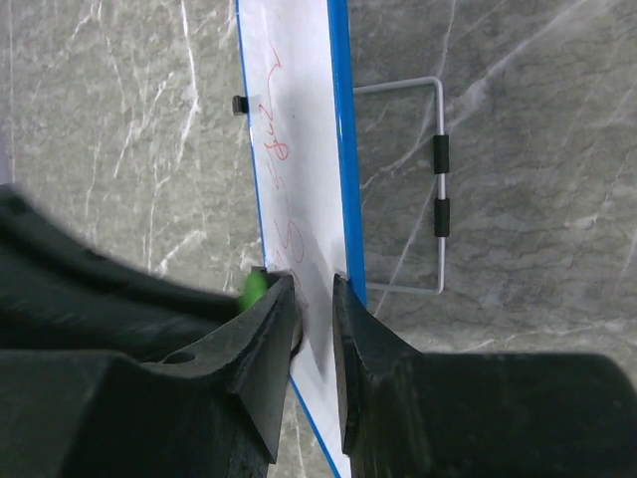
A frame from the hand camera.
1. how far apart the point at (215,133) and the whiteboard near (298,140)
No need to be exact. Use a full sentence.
The point at (215,133) and the whiteboard near (298,140) sit about 0.22 m from each other.
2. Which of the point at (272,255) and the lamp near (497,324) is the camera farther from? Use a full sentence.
I don't see a lamp.
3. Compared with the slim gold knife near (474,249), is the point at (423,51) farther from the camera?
I don't see a slim gold knife.
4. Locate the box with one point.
I can't tell, because I don't see any box.
